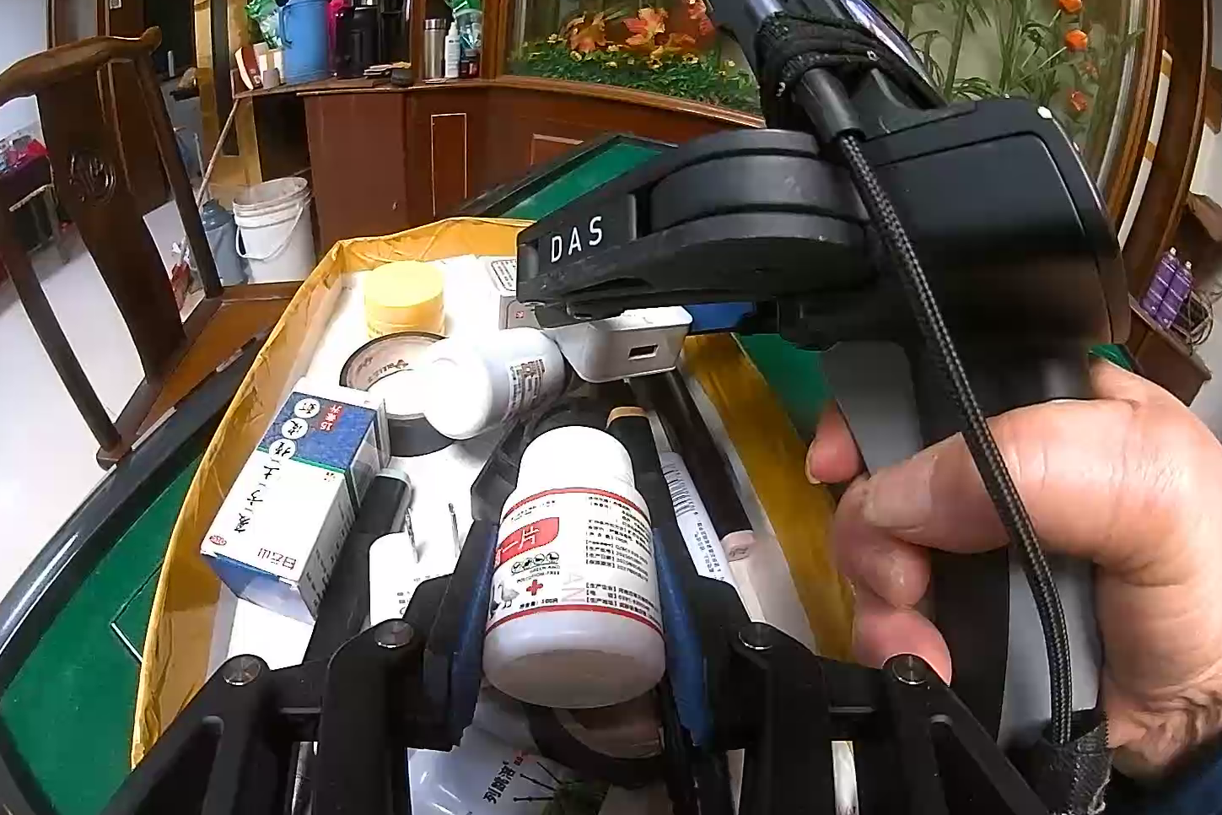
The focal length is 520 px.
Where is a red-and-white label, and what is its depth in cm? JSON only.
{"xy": [577, 562], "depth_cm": 8.8}
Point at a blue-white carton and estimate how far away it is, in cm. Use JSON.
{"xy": [294, 503], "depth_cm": 13.2}
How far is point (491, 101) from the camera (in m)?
1.249
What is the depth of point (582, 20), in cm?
110.8
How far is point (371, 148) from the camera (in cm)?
129.5
